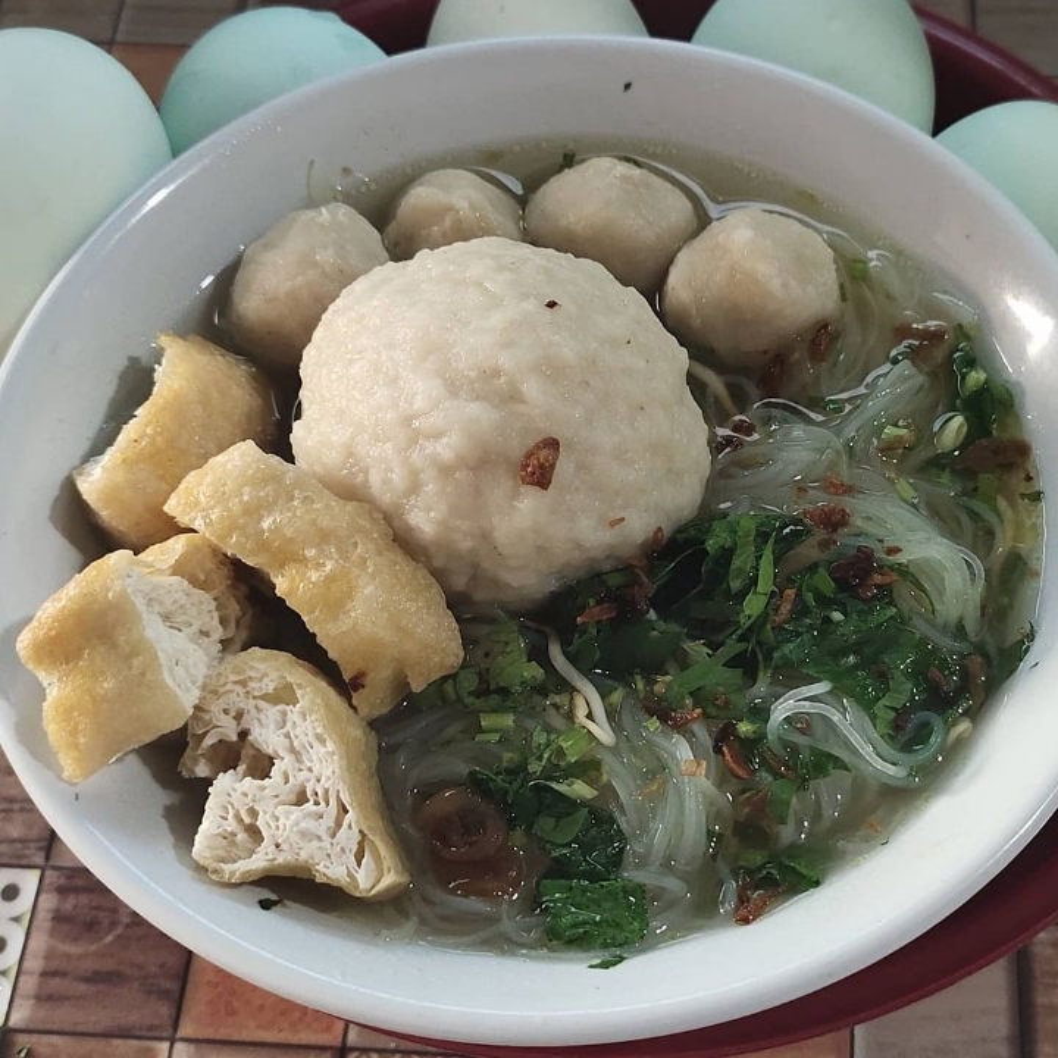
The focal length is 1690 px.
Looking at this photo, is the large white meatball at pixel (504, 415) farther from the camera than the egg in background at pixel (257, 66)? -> No
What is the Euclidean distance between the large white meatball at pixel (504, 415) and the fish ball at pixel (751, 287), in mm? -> approx 61 mm
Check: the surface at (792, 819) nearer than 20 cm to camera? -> No
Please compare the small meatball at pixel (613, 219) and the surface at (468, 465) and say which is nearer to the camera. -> Should be the surface at (468, 465).
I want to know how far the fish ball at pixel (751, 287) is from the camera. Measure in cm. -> About 31.5 cm.
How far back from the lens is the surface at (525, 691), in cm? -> Around 30.0 cm.
